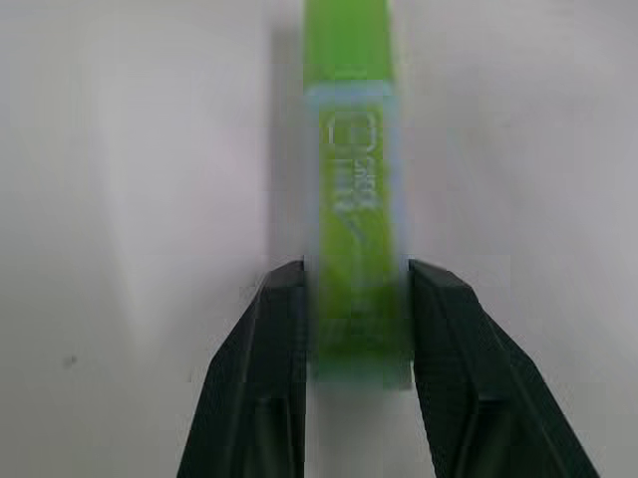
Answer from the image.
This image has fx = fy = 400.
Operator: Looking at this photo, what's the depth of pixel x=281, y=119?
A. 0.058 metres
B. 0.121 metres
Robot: B. 0.121 metres
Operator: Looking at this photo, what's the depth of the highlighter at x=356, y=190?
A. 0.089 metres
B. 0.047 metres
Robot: A. 0.089 metres
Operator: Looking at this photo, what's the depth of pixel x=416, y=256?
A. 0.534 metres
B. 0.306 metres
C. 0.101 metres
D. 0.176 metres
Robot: C. 0.101 metres
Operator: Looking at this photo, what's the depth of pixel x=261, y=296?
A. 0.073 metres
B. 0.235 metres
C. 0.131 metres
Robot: A. 0.073 metres
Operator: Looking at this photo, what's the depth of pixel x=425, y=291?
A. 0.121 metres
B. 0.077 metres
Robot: B. 0.077 metres
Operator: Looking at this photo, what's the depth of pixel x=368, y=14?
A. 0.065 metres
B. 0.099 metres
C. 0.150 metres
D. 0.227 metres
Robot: B. 0.099 metres
